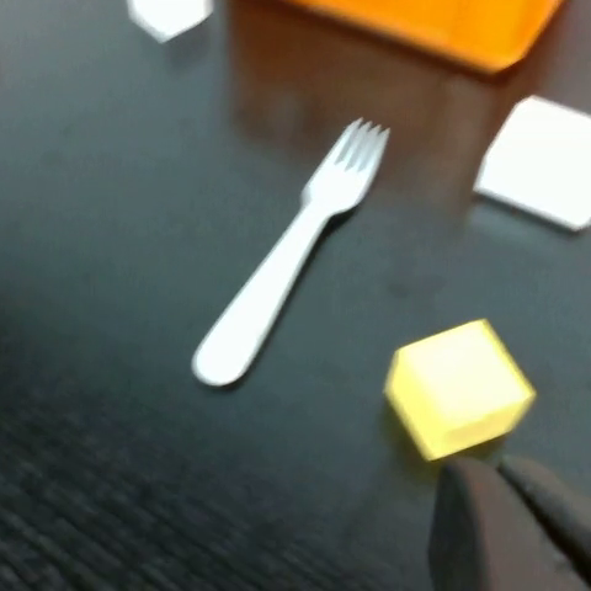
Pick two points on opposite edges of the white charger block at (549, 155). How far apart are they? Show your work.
Actual span: about 5.1 cm
Endpoints: (529, 212), (566, 107)
Apparent span = sqrt((566 - 529)^2 + (212 - 107)^2) = 111 px
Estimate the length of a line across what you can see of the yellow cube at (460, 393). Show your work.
Actual span: about 4.8 cm
Endpoints: (432, 337), (485, 441)
Apparent span = sqrt((485 - 432)^2 + (441 - 337)^2) = 117 px
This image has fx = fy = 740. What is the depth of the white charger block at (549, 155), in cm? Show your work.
Depth = focal length * actual span / apparent span = 740 * 5.1 / 111 = 34.0 cm
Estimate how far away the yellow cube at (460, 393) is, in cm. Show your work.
Depth = focal length * actual span / apparent span = 740 * 4.8 / 117 = 30.4 cm
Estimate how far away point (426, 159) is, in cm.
38.5
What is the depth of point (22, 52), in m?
0.46
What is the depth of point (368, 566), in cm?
28.0
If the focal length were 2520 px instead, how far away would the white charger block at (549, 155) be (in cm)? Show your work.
Depth = focal length * actual span / apparent span = 2520 * 5.1 / 111 = 115.8 cm
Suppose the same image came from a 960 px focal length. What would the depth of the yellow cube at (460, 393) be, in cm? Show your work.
Depth = focal length * actual span / apparent span = 960 * 4.8 / 117 = 39.4 cm
